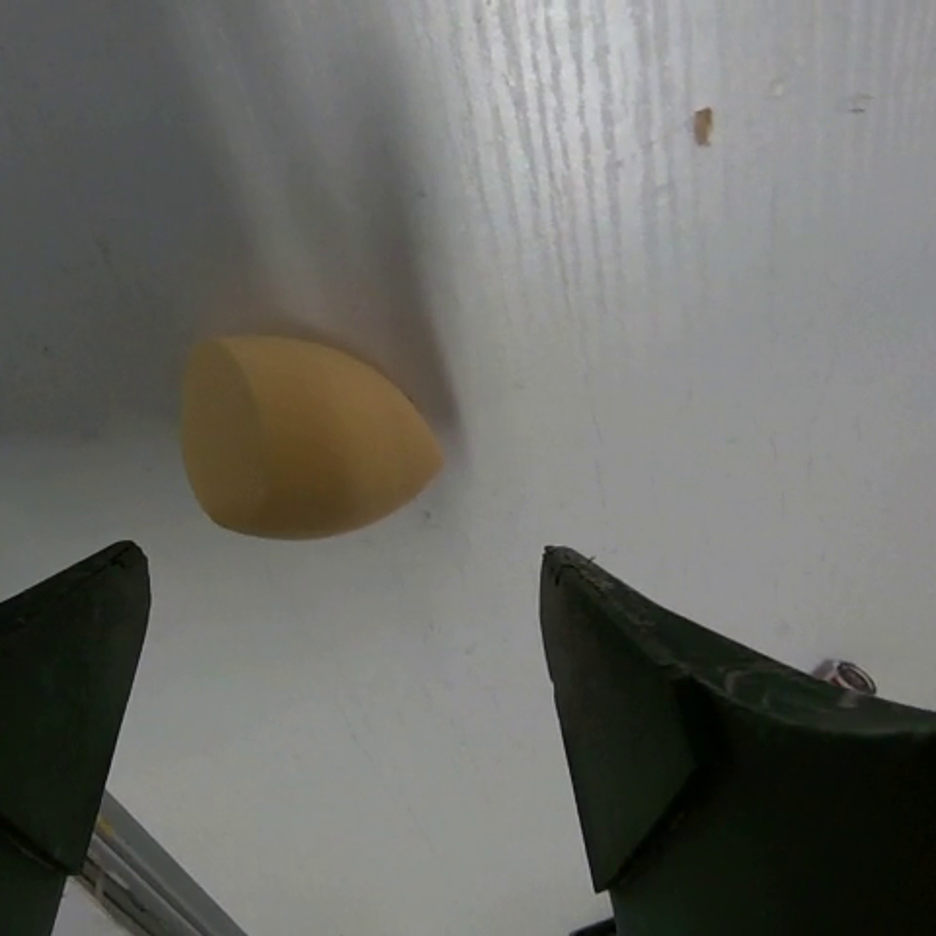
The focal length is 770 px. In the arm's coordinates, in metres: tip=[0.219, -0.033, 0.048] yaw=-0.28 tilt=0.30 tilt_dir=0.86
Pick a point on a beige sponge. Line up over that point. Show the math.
Beige sponge: pixel (307, 447)
Where the gripper would land: (337, 540)
Gap right in the image ≈ -0.005 m
Gap up in the image ≈ 0.024 m
Image right, in the arm's axes = (cos(yaw), sin(yaw)) = (cos(-0.28), sin(-0.28)) = (0.961, -0.276)
Image up, in the arm's axes = (-sin(yaw), cos(yaw)) = (0.276, 0.961)
Move = gap right × image right + gap up × image up = -0.005 × (0.961, -0.276) + 0.024 × (0.276, 0.961) = (0.002, 0.024) m
New position = tip + move = (0.219, -0.033) + (0.002, 0.024) = (0.221, -0.009) m
Distance to move = √(0.002² + 0.024²) = 0.024 m
Lined up already (within 0.02 m)? 0.024 ≥ 0.02, so no
